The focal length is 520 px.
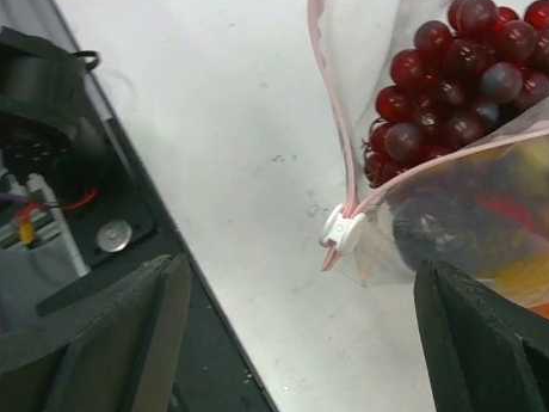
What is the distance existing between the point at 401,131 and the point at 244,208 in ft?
0.751

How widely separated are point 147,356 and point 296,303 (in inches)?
12.32

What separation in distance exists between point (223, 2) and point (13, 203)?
0.293 meters

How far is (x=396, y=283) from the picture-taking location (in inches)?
16.31

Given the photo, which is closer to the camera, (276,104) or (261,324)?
(261,324)

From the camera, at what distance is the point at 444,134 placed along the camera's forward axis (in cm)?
25.8

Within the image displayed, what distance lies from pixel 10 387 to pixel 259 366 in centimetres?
36.0

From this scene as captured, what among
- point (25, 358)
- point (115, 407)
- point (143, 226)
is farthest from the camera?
point (143, 226)

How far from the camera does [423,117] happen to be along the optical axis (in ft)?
0.856

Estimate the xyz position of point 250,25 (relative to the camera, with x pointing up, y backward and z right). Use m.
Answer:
(0.188, -0.541, -0.025)

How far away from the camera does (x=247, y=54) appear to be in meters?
0.528

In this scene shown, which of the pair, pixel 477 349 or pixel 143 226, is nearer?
pixel 477 349

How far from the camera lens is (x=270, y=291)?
0.431m

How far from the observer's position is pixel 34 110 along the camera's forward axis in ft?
1.218

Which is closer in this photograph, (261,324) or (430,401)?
(430,401)

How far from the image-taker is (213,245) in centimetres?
45.5

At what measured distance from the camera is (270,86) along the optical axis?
50.8 cm

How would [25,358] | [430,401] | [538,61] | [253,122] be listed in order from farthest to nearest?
[253,122]
[430,401]
[538,61]
[25,358]

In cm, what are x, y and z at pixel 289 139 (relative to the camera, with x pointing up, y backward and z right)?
(6.2, -48.3, 1.5)

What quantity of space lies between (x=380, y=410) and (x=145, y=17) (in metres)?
0.459

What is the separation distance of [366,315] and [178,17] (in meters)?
0.372

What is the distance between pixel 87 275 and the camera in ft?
1.513

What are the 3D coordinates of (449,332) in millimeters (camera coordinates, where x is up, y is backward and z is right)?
(-29, -115, 40)
